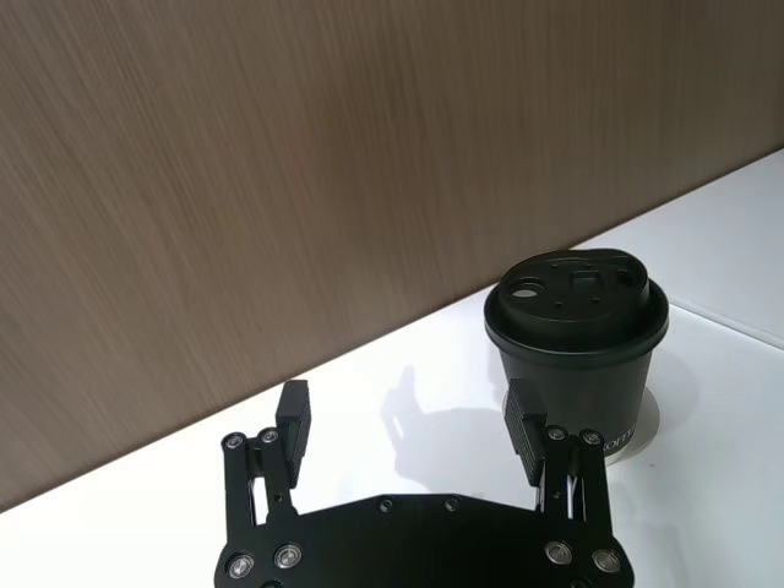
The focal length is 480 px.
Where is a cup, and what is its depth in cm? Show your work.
Position in the image: (576, 319)
Edge pixels: (486, 312), (648, 364)
Span in pixels = sqrt((648 - 486)**2 + (364 - 312)**2) = 170 px
Physical span ~ 7.9 cm
Depth = focal length * physical span / span in pixels = 480 * 7.9 / 170 = 22.3 cm
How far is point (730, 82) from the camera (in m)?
0.515
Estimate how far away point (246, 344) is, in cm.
37.5
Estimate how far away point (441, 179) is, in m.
0.398
